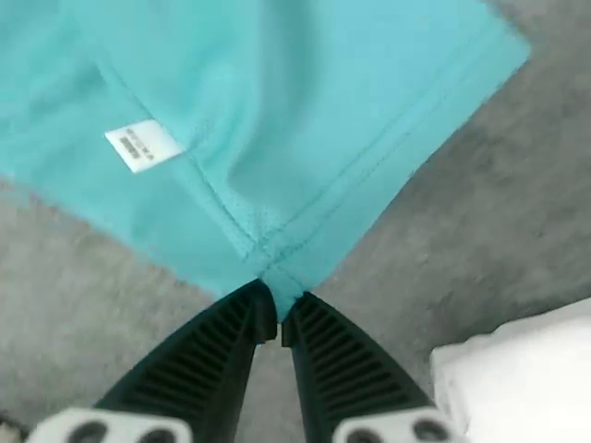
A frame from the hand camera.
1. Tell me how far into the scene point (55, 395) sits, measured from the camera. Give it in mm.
Looks like 211 millimetres.
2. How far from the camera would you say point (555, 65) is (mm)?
Approximately 172 millimetres.
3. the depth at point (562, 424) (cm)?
About 20.1 centimetres from the camera.
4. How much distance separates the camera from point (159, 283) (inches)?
Point (159, 283) sits about 7.7 inches away.
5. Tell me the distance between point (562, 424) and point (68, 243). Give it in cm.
Roughly 24.7 centimetres in a straight line.
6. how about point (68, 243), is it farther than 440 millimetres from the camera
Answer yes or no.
No
